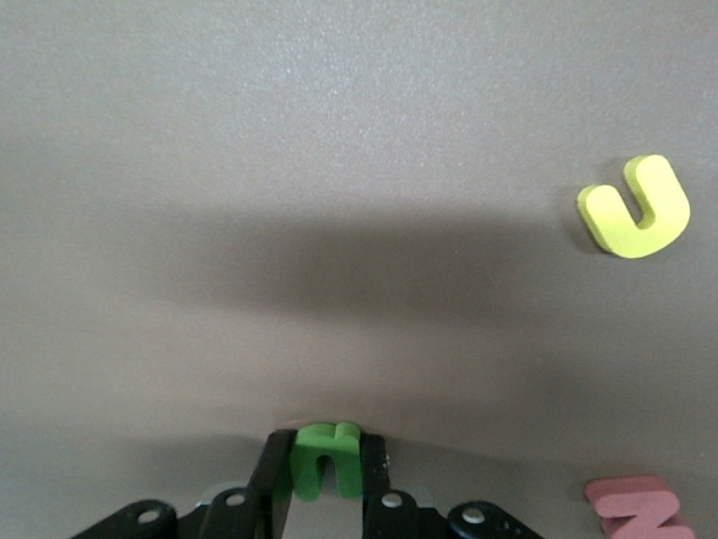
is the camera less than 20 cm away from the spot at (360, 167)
yes
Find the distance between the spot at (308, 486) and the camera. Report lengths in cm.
15.0 cm
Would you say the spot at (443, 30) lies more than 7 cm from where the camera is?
yes
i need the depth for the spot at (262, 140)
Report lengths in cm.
13.5 cm
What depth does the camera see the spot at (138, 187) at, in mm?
139 mm
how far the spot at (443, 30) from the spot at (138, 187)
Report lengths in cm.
9.6 cm
